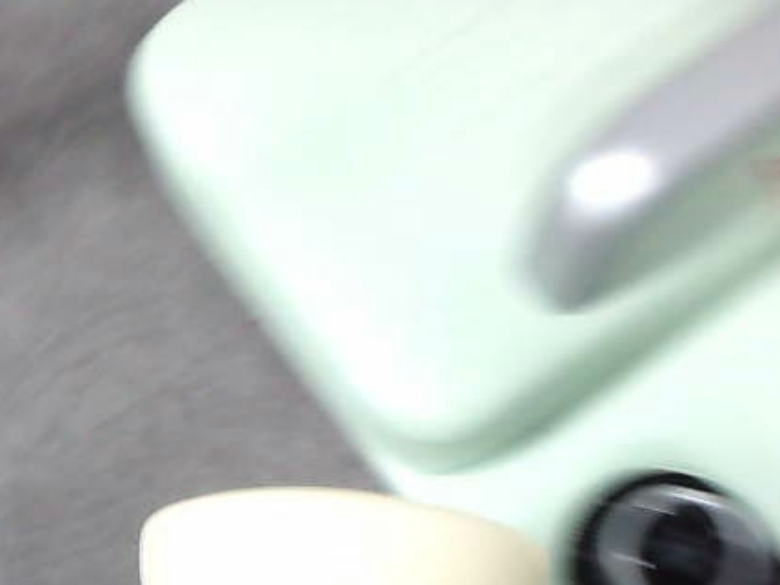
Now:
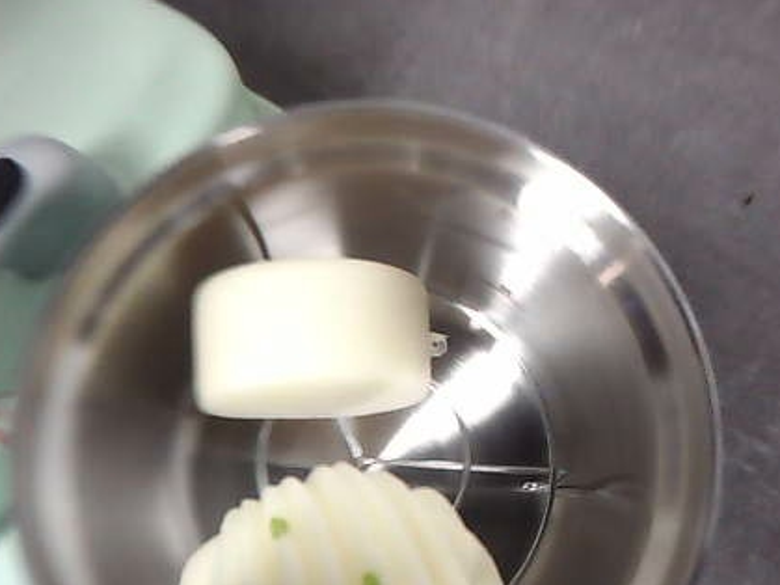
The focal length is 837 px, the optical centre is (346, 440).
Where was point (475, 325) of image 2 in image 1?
out of view
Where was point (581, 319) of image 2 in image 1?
out of view
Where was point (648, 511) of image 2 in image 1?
out of view
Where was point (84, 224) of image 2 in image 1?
out of view
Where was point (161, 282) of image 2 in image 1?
out of view
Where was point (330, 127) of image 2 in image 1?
out of view
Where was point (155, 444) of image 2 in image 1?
out of view
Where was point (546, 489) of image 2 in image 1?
out of view
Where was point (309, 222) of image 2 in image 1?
out of view
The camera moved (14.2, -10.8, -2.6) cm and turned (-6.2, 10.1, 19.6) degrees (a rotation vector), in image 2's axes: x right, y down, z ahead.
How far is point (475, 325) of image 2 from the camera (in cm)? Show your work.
Match in image 1: out of view, so can't triangulate
Depth by eye ≈ 22.9 cm
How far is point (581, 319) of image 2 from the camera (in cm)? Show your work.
Match in image 1: out of view, so can't triangulate
Depth by eye ≈ 20.5 cm
